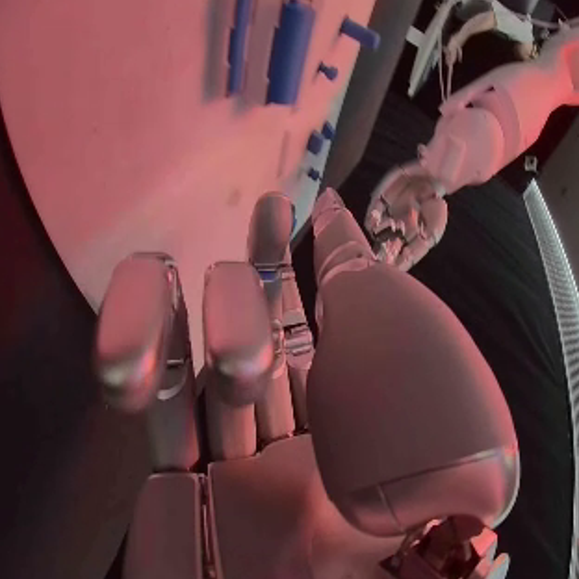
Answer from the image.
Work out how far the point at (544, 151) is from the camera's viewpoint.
About 1698 mm.

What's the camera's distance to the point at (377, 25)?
About 295 mm.

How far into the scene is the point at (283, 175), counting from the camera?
About 299 mm.

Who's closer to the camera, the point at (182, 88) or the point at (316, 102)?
The point at (182, 88).

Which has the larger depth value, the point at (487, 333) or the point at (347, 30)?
The point at (487, 333).

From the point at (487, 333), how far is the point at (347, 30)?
About 1348 mm.

